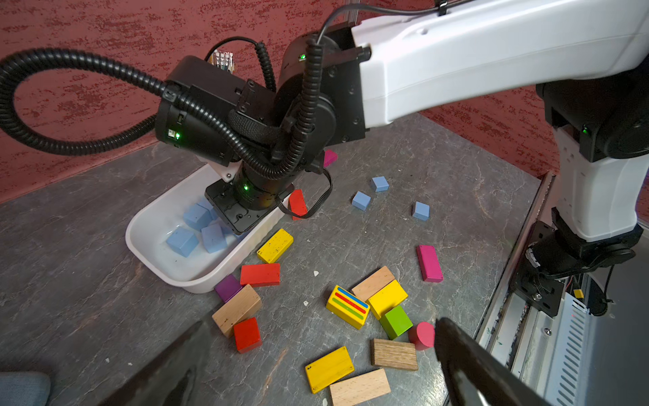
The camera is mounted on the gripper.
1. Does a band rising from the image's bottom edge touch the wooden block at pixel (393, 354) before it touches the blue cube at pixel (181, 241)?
yes
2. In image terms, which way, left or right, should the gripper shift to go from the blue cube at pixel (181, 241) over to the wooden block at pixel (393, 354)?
right
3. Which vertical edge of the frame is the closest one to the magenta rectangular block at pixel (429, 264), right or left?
right
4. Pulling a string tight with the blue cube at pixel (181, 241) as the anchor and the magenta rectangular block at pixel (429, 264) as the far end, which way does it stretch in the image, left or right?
right
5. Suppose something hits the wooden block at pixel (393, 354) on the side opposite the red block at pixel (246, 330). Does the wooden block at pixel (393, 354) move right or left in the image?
left
